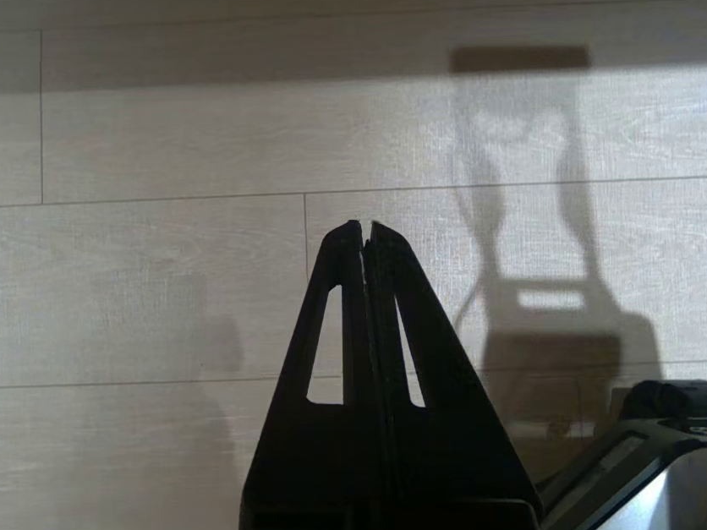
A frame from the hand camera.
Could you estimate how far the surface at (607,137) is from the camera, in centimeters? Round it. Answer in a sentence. The surface at (607,137) is at a depth of 61 centimeters.
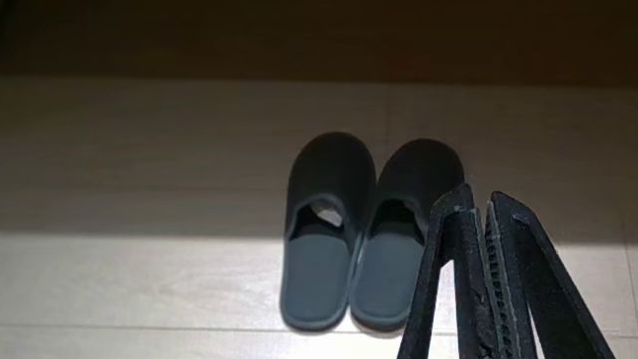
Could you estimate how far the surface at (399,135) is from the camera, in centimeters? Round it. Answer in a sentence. The surface at (399,135) is at a depth of 88 centimeters.
